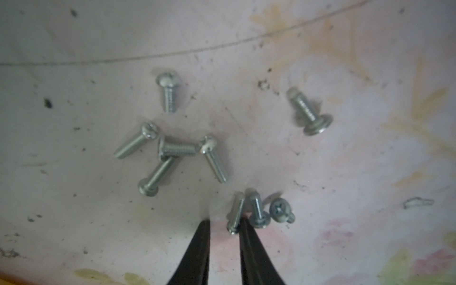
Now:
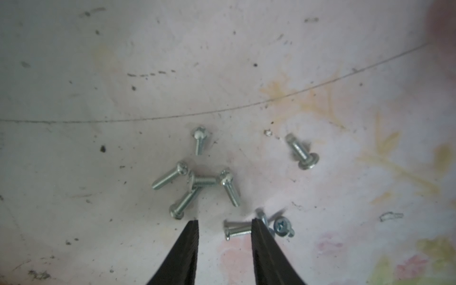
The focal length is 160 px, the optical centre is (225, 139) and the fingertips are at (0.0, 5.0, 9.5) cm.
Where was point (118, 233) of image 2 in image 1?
[85, 210]
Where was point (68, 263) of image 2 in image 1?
[35, 242]
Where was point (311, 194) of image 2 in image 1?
[318, 171]
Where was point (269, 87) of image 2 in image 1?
[266, 13]
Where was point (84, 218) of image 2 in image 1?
[42, 192]
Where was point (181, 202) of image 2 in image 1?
[153, 175]
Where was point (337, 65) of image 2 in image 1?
out of view
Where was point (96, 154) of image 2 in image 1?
[40, 111]
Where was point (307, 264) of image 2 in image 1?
[309, 254]
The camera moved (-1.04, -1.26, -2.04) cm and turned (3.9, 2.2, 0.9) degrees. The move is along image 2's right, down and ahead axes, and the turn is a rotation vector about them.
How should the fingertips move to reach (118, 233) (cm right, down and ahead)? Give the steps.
In image 1: (85, 210)
Lens distortion: small
Corrected for the turn = (85, 210) rotated by (-3.9, -2.2, -0.9) degrees = (70, 229)
Shift in x = 70 - 118 = -48 px
Pixels from centre = 70 - 225 = -155 px
Depth = (focal length * move right - pixels from centre * move ahead) / shift = (160 * (-1.04) - (-155) * (-2.04)) / (-48) = (-166.4 - 316.2) / (-48) = -482.6 / (-48) = 10.1 cm
Right of the camera ~ -6.8 cm
Down from the camera ~ 5.6 cm
From the fingertips = (right, down, depth) - fingertips = (-6.8, 5.6, 10.1) - (0.0, 5.0, 9.5) = (-6.8, 0.6, 0.6) cm
Between the fingers? no
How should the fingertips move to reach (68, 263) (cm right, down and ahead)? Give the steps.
In image 1: (35, 242)
Lens distortion: small
Corrected for the turn = (35, 242) rotated by (-3.9, -2.2, -0.9) degrees = (11, 267)
Shift in x = 11 - 68 = -57 px
Pixels from centre = 11 - 225 = -214 px
Depth = (focal length * move right - pixels from centre * move ahead) / shift = (160 * (-1.04) - (-214) * (-2.04)) / (-57) = (-166.4 - 436.56) / (-57) = -602.96 / (-57) = 10.6 cm
Right of the camera ~ -10.4 cm
Down from the camera ~ 7.7 cm
From the fingertips = (right, down, depth) - fingertips = (-10.4, 7.7, 10.6) - (0.0, 5.0, 9.5) = (-10.4, 2.7, 1.1) cm
Between the fingers? no
